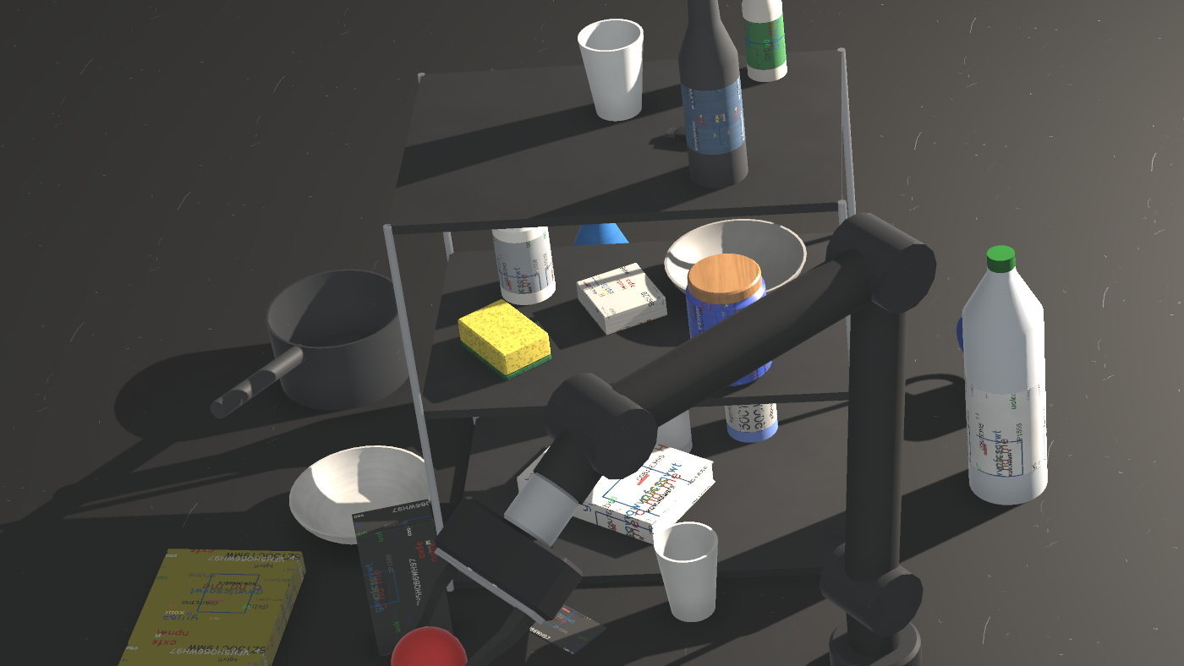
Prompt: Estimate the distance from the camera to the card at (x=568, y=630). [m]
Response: 3.21

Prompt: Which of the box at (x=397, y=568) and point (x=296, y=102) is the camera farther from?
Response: point (x=296, y=102)

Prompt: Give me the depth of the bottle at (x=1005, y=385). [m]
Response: 3.21

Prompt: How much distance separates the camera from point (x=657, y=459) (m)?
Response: 3.38

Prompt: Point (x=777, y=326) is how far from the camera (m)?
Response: 2.78

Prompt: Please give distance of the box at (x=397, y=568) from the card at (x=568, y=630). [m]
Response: 0.21

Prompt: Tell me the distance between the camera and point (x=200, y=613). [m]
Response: 3.26

